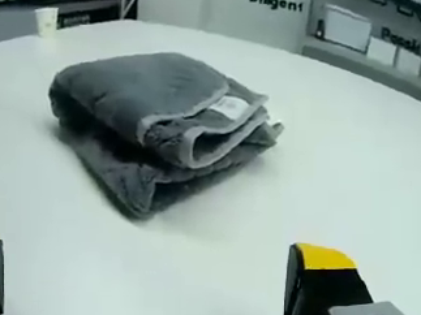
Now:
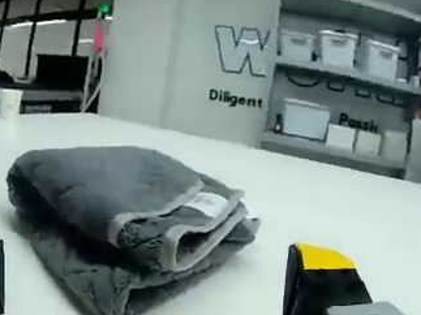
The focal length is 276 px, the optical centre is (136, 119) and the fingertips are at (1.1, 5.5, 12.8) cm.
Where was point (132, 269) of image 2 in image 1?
[156, 165]
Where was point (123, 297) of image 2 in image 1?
[149, 190]
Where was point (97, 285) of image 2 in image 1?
[127, 181]
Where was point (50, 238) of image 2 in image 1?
[88, 142]
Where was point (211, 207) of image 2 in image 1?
[233, 110]
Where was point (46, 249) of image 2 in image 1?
[85, 151]
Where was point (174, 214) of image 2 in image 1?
[197, 116]
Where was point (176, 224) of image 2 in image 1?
[196, 125]
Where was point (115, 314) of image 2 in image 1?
[142, 206]
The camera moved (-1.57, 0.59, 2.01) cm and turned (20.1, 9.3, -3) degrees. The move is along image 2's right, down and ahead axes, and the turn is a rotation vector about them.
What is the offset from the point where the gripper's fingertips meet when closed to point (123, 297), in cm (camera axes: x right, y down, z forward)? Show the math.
In image 1: (149, 190)
Lens distortion: too large to triangulate
Depth by eye ~ 13.7 cm
Right of the camera ~ -0.8 cm
Down from the camera ~ 10.4 cm
Offset = (right, down, depth) - fingertips = (-0.8, 10.4, 13.7) - (1.1, 5.5, 12.8) = (-1.9, 4.9, 0.9) cm
Between the fingers? no
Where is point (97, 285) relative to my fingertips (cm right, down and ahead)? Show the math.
In image 1: (127, 181)
Lens distortion: too large to triangulate
Depth by eye ~ 13.9 cm
Right of the camera ~ -2.3 cm
Down from the camera ~ 9.7 cm
Offset = (right, down, depth) - fingertips = (-2.3, 9.7, 13.9) - (1.1, 5.5, 12.8) = (-3.4, 4.2, 1.1) cm
Between the fingers? no
